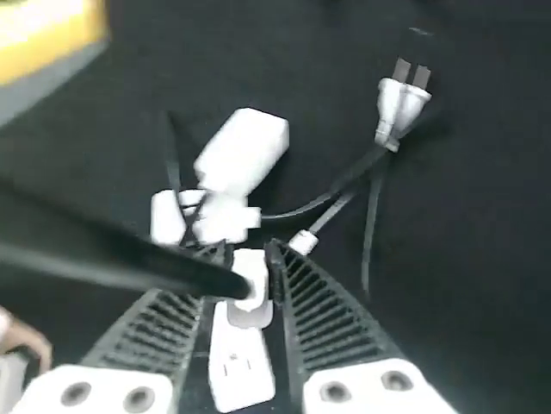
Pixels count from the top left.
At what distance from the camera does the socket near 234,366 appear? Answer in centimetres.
20.6 cm.
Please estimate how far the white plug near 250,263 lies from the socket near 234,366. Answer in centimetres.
10.7 cm.
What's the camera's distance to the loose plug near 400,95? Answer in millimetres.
233 mm.
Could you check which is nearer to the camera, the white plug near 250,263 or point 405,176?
The white plug near 250,263.
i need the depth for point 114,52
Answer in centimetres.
25.1 cm.
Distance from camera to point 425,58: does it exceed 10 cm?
Yes.
